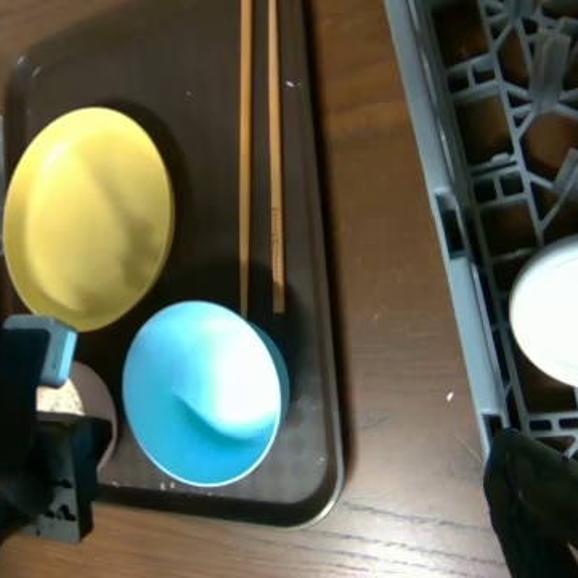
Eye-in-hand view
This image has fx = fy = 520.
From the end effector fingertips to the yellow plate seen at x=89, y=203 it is 38.4 centimetres.
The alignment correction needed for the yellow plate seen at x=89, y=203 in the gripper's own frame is 11.3 centimetres to the left and 4.9 centimetres down.
